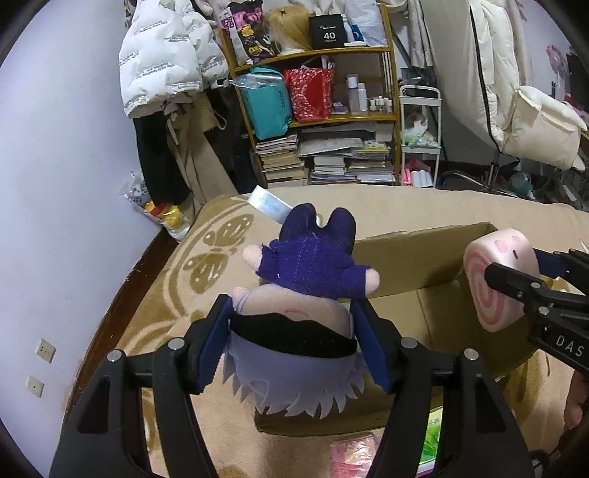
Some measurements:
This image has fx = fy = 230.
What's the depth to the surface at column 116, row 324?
I'd say 818 millimetres.

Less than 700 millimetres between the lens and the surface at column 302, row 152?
No.

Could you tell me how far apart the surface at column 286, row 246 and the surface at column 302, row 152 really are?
Just about 1000 millimetres.

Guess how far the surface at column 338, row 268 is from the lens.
I'd say 102 millimetres.

